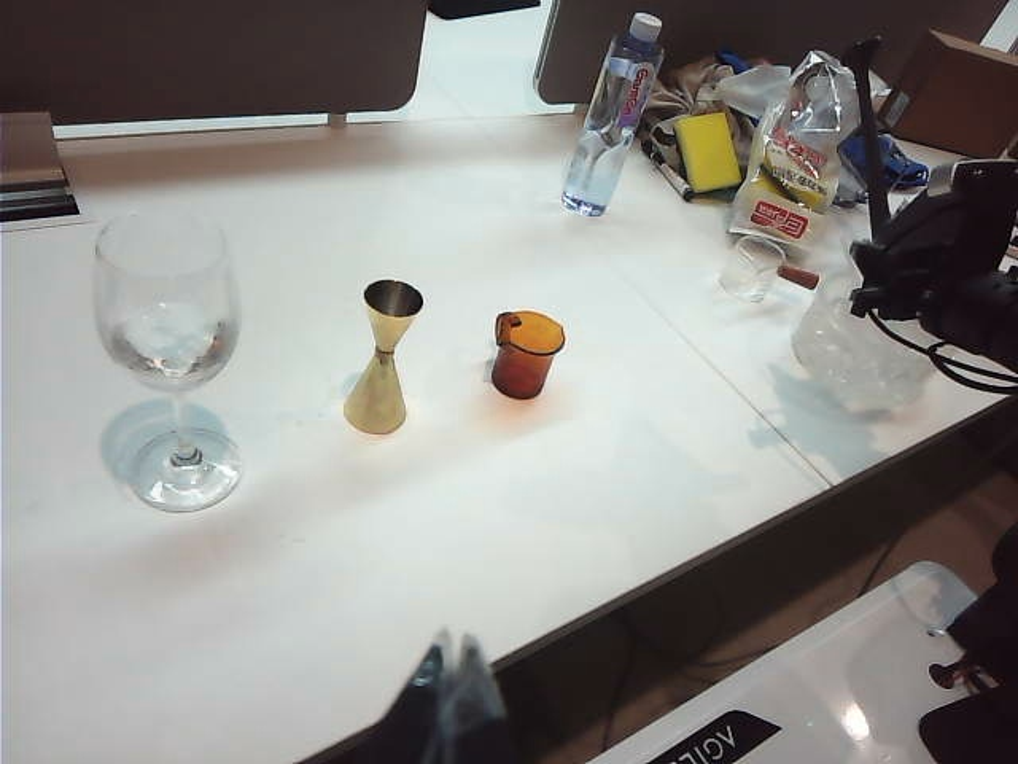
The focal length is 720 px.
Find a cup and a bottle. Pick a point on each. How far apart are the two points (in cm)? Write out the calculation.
Cup: at (528, 338), depth: about 65.7 cm
Bottle: at (633, 56), depth: about 80.1 cm
Difference across the image: about 34.0 cm
Depth difference = 80.1 - 65.7 = 14.4 cm
Distance = sqrt(difference across the image^2 + depth difference^2) = sqrt(34.0^2 + 14.4^2) = 36.9 cm
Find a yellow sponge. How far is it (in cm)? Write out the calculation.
Pixel: (705, 139)
Edge pixels: (698, 117), (717, 188)
Apparent size = sqrt((717 - 698)^2 + (188 - 117)^2) = 73 px
Physical size: about 10.2 cm
Distance = focal length * physical size / apparent size = 720 * 10.2 / 73 = 100.6 cm
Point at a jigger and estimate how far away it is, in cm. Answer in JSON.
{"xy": [376, 409], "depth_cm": 59.2}
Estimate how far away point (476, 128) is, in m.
1.03
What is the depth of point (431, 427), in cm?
61.8
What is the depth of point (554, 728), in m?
1.13
